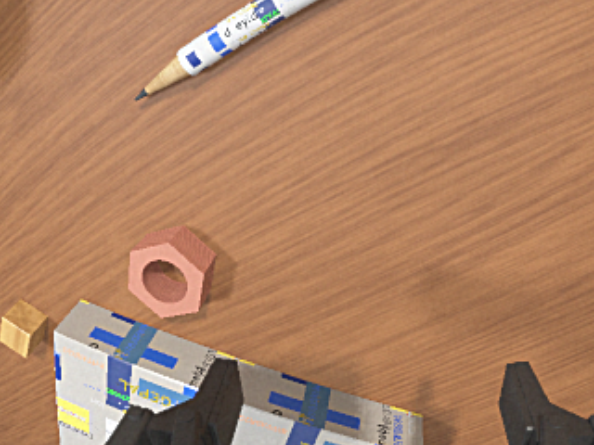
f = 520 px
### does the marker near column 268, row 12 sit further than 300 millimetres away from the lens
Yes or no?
no

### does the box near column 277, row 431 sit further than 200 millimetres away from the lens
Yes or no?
yes

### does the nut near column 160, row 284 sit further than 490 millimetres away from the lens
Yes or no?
no

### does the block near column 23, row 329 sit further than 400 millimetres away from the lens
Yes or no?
no

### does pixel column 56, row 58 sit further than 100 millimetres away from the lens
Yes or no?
yes

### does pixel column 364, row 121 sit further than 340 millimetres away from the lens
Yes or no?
no

